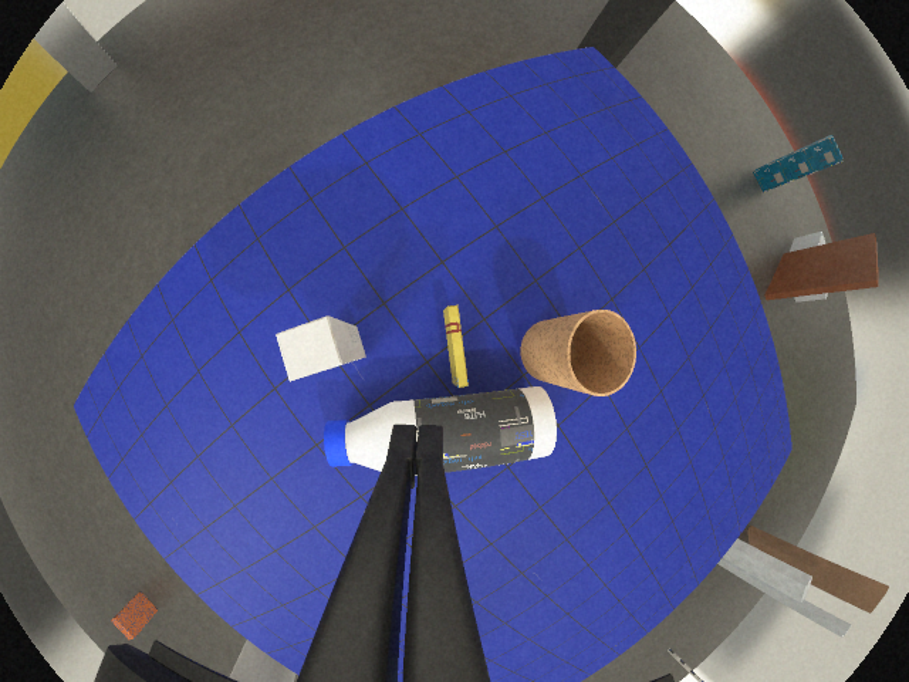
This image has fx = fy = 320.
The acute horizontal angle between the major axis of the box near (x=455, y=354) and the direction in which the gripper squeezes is 82°.
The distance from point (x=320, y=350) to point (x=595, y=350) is 176 mm.
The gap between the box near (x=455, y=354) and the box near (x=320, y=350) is 58 mm.
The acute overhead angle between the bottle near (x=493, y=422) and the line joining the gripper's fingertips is 5°.
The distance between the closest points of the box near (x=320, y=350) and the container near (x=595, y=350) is 111 mm.
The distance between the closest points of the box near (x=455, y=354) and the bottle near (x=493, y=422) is 6 mm.
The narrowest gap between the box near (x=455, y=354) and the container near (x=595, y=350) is 46 mm.
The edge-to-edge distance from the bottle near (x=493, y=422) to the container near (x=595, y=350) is 6 mm.
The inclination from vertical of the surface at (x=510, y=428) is 77°.
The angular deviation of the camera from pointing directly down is 9°.
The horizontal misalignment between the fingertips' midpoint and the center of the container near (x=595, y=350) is 108 mm.
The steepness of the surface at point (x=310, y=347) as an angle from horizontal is 0°.
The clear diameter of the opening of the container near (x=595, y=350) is 45 mm.
